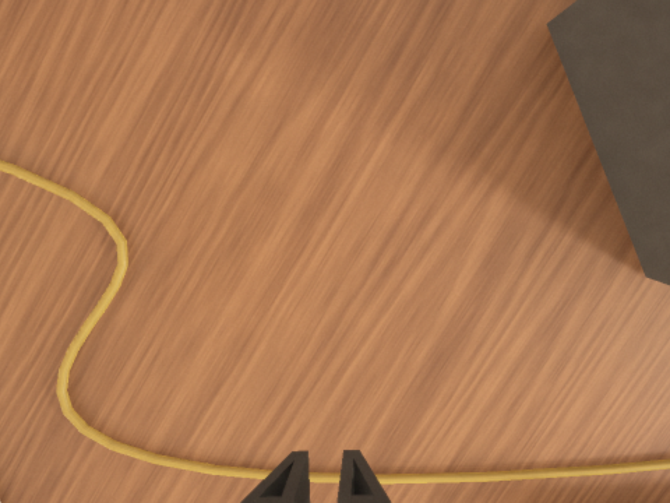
The distance between the lens and the spot at 284,70 is 19.6 centimetres.
Measured from the camera, the spot at 95,465 is 22.1 centimetres away.
The distance from the spot at 237,260 to the spot at 99,196 is 5.7 centimetres.
The spot at 514,217 sits 20.1 centimetres from the camera.
The distance from the spot at 284,70 to the spot at 193,200 is 6.0 centimetres.
In this image, the depth of the spot at 237,260 is roughly 20.7 centimetres.
